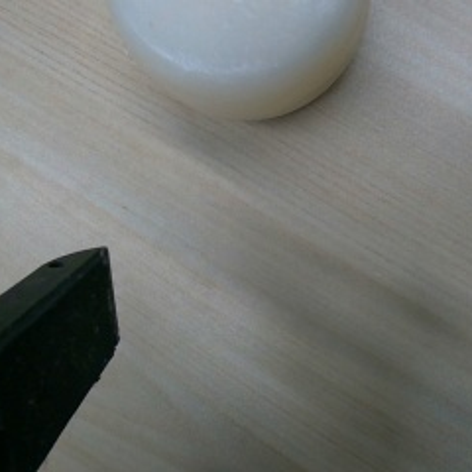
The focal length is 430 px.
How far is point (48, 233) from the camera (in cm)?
14.1
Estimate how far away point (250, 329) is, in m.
0.14
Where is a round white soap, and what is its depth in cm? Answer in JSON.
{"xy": [246, 58], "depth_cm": 9.5}
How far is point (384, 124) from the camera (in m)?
0.13
